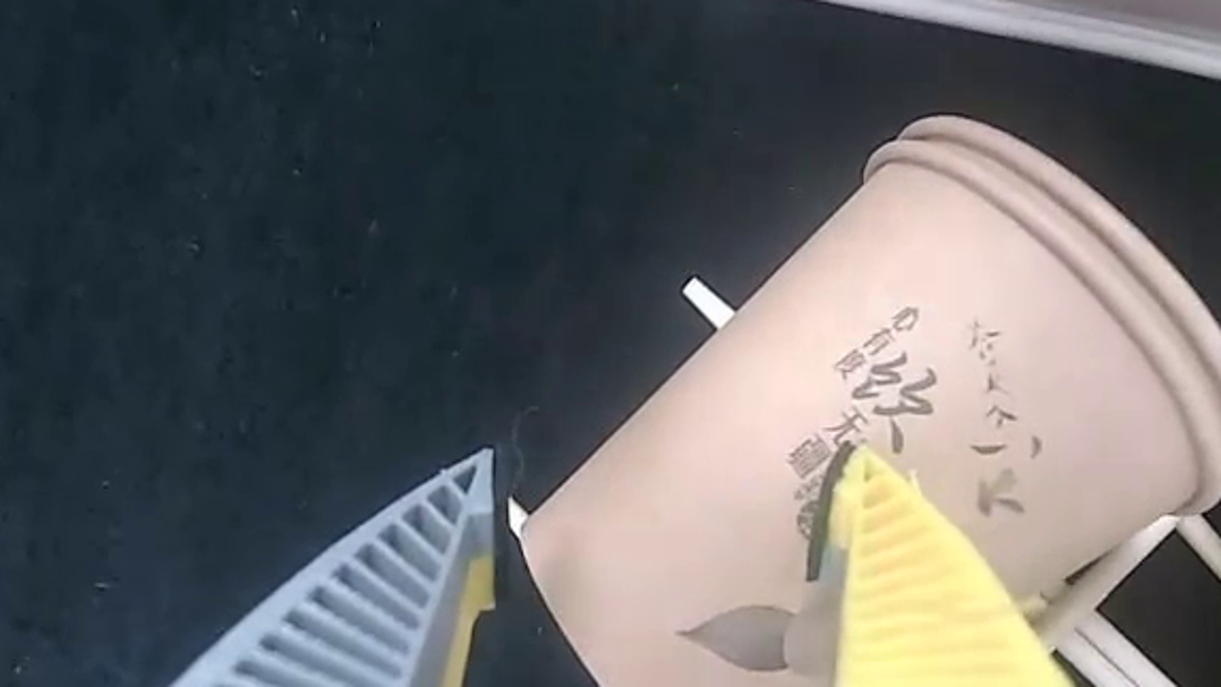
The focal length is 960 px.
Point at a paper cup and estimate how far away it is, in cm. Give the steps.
Location: (964, 324)
Edge pixels: (553, 612), (1162, 259)
Apparent size = sqrt((1162 - 553)^2 + (612 - 259)^2) = 704 px
Actual size: about 9.9 cm
Distance = focal length * actual size / apparent size = 960 * 9.9 / 704 = 13.5 cm
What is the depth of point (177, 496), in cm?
18.3
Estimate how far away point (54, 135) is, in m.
0.18
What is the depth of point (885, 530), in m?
0.11
